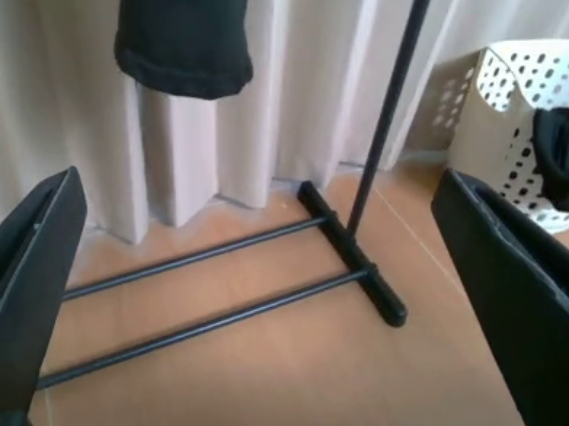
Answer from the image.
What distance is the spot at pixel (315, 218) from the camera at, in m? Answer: Its depth is about 1.126 m.
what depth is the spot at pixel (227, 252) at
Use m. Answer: The spot at pixel (227, 252) sits about 1.052 m away.
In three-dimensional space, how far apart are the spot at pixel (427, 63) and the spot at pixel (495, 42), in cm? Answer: They're about 23.0 cm apart.
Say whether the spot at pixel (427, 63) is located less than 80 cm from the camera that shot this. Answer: Nope
